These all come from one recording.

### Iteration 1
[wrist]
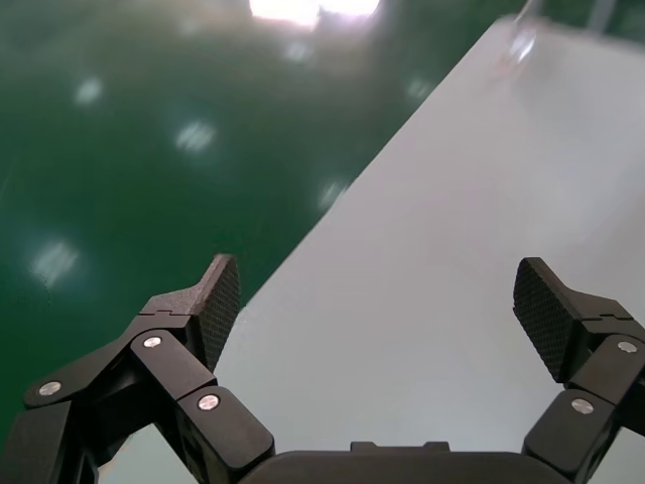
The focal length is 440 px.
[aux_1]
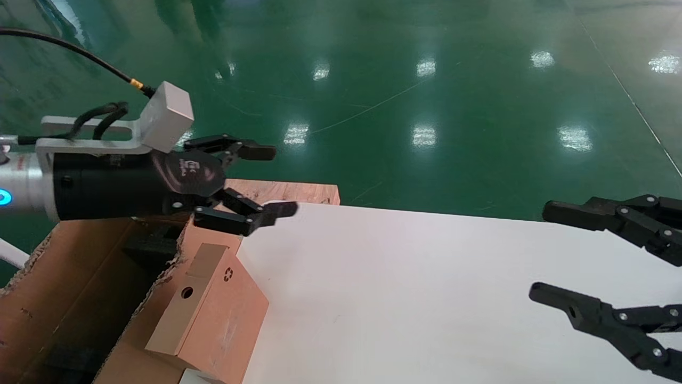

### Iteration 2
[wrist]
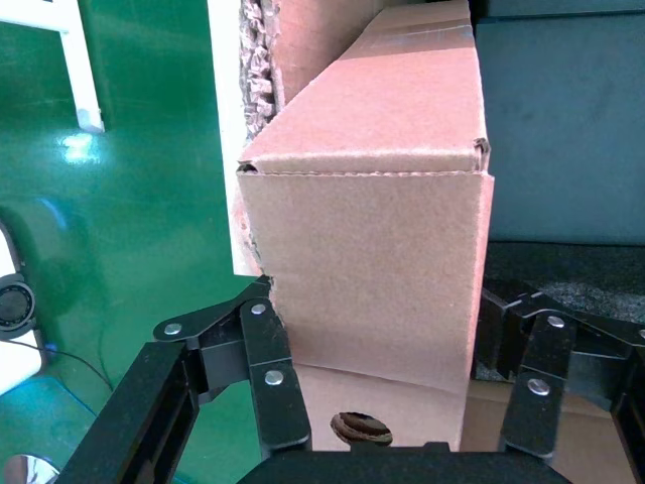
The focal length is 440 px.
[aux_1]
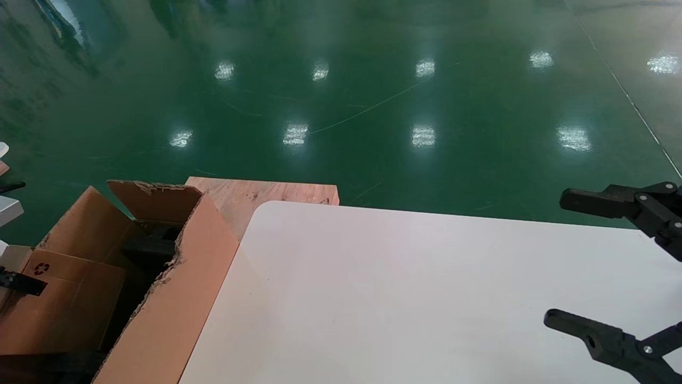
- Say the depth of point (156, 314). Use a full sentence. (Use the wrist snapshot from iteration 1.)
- The distance between the lens and point (156, 314) is 121 mm.

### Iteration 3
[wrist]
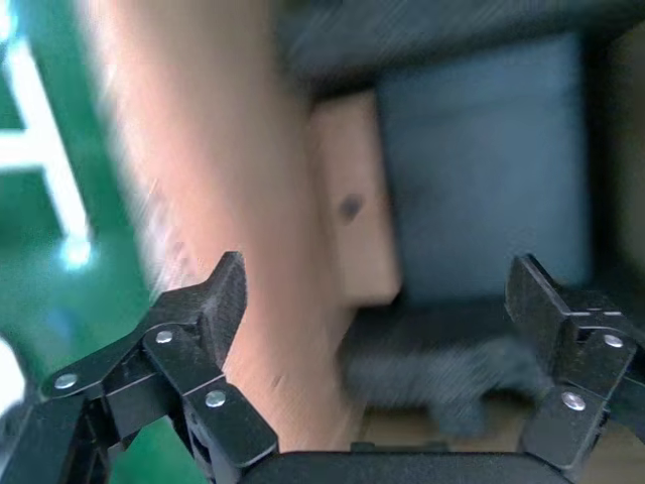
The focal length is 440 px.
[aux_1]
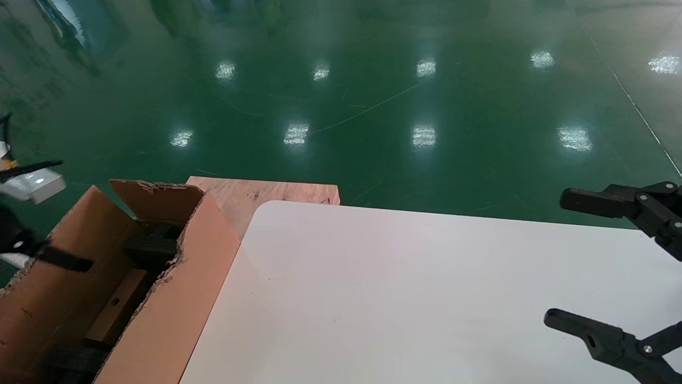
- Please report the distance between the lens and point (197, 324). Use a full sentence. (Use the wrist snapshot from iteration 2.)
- The range from the camera to point (197, 324) is 121 mm.
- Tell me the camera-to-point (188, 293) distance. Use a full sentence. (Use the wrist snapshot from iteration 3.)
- Point (188, 293) has a depth from the camera of 133 mm.
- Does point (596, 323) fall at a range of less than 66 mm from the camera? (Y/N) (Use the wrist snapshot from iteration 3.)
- N
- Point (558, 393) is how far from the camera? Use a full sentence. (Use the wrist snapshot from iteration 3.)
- The z-distance from the camera to point (558, 393) is 83 mm.
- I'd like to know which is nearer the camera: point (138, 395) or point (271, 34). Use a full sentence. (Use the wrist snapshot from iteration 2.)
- Comparing point (138, 395) and point (271, 34), the smaller distance from the camera belongs to point (138, 395).
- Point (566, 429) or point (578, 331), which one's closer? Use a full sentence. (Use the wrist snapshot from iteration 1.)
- The nearer to the camera, of point (578, 331) and point (566, 429), is point (566, 429).
